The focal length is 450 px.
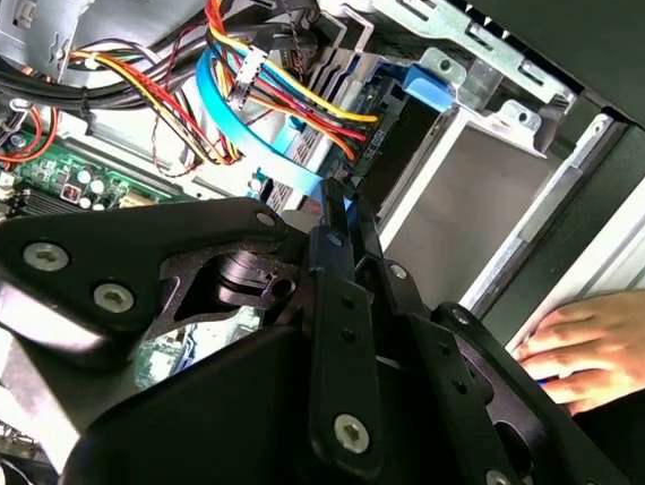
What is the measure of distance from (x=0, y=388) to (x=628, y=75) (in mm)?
187

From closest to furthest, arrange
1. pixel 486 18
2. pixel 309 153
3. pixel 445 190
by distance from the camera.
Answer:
1. pixel 486 18
2. pixel 309 153
3. pixel 445 190

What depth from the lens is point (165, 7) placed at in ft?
0.873

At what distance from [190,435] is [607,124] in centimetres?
16.7

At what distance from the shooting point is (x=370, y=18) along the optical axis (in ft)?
0.572

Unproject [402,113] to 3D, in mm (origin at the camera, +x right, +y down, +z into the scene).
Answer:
(28, -46, 161)

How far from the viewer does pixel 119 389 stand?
0.069 m

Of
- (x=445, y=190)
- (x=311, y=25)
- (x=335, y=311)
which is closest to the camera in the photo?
(x=335, y=311)

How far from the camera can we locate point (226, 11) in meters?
0.217

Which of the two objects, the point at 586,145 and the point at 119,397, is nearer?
the point at 119,397

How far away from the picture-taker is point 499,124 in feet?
0.561

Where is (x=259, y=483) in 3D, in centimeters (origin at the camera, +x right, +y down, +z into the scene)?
(-0.8, 3.3, 6.0)

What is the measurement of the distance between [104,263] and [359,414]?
48mm

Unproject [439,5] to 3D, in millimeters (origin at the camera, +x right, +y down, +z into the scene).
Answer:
(35, -70, 134)

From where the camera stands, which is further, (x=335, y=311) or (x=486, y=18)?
(x=486, y=18)

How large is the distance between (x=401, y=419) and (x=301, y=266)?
1.82 inches

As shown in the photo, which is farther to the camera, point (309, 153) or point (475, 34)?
point (309, 153)

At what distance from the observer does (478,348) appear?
113 mm

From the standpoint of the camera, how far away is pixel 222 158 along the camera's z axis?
0.249 m

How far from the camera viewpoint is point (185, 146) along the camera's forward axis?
283 mm

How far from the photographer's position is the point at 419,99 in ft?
0.495

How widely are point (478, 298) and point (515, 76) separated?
0.276 ft

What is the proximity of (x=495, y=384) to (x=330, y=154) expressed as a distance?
100 mm
